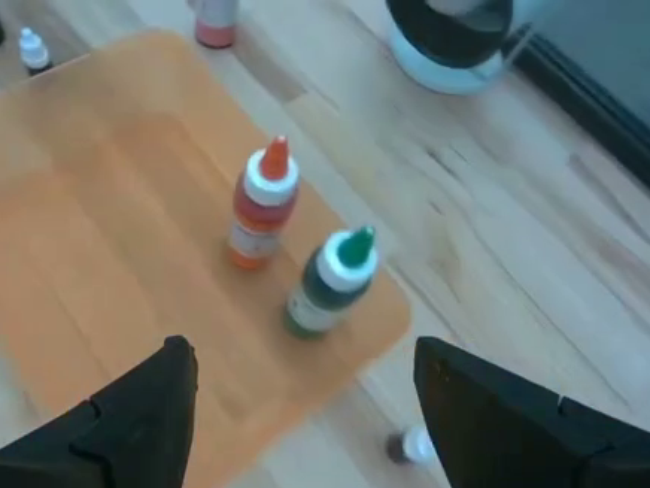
- Which way is the green-capped bottle near [343, 261] from the fingertips, left or right, and how far? Roughly is fine. Tell me briefly.
- Maybe 1 inch to the right.
- what depth is the orange-tipped bottle near [267, 185] at
Roughly is fine. Answer in a sentence.
- That's 10 inches.
- How far must I push the gripper forward so the fingertips line up with the green-capped bottle near [343, 261]? Roughly is fine. Answer in a sentence.
- The green-capped bottle near [343, 261] is 5 inches ahead.
